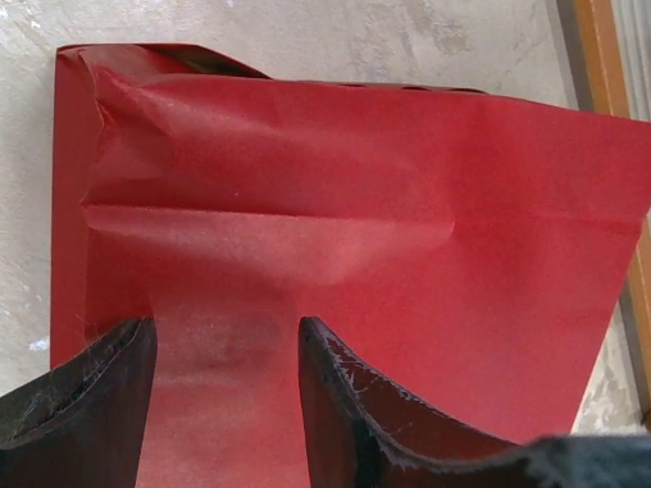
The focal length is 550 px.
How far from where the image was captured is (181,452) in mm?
171

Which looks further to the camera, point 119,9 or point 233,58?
point 233,58

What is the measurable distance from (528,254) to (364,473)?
0.17 metres

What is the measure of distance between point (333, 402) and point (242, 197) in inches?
3.16

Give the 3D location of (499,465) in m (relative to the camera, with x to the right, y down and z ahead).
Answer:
(0.012, 0.016, 0.041)

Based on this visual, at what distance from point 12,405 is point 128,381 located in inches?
1.21

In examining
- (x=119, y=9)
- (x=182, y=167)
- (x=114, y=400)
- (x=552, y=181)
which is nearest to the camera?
(x=114, y=400)

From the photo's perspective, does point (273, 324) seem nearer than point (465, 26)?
Yes

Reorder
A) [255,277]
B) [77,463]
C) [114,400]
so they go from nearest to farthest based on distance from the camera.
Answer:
[77,463] → [114,400] → [255,277]

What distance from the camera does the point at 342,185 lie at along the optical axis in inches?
6.74

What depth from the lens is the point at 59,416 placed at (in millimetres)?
76

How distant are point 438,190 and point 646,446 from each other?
0.530ft

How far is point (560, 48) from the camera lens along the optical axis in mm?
318

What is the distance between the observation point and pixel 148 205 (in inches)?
5.64

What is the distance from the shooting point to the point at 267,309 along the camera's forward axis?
170mm

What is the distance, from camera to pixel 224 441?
0.582 ft

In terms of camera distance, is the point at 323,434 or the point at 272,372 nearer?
the point at 323,434

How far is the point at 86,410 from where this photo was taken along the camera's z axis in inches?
3.19

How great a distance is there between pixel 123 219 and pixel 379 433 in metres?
0.10

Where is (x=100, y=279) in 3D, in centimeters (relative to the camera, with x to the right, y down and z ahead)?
(-6.0, 1.0, 14.0)

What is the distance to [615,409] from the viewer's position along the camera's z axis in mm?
434

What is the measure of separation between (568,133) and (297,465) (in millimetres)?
159

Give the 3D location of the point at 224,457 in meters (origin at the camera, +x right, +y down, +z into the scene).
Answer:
(-0.034, 0.071, 0.179)
